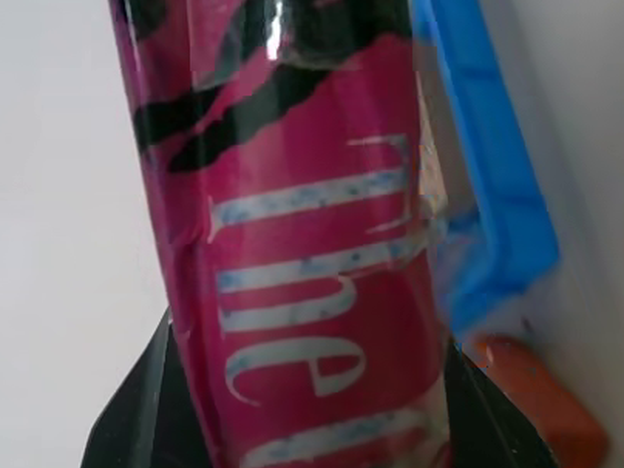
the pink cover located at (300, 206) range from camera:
5.7 cm
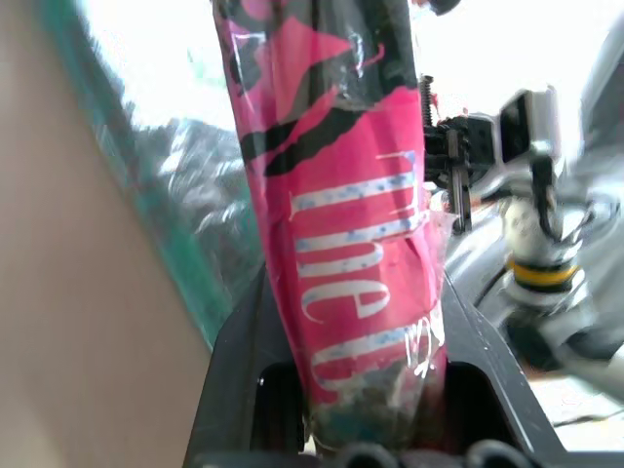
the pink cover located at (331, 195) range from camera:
5.4 cm
